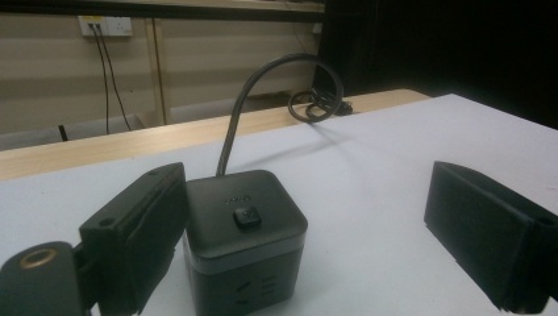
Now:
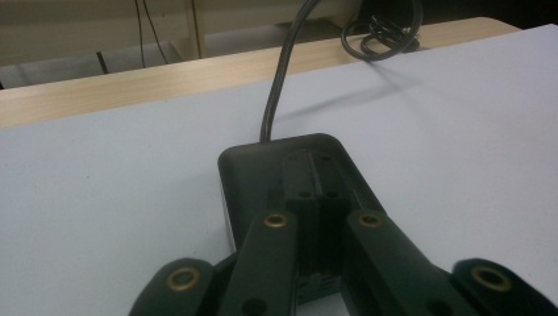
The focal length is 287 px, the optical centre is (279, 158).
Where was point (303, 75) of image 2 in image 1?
[255, 135]
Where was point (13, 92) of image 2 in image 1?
out of view
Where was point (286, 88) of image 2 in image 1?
[239, 146]
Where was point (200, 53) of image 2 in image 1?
[166, 123]
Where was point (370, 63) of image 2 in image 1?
[311, 125]
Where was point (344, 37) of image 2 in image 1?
[290, 105]
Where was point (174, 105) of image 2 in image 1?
[139, 162]
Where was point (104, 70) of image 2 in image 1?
[65, 142]
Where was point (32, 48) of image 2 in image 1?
out of view
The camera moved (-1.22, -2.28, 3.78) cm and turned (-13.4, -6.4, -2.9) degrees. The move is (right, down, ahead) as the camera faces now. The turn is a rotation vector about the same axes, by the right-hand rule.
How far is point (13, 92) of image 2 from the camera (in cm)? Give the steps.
Match in image 1: out of view, so can't triangulate
Depth by eye ≈ 27.4 cm
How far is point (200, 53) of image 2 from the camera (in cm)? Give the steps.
Match in image 1: (166, 123)
Lens distortion: small
Without the rotation = (166, 123) rotated by (13.4, 6.4, 2.9) degrees = (200, 49)
Disparity in y = 49 - 53 = -4 px, too small to triangulate
Depth by eye ≈ 134.6 cm
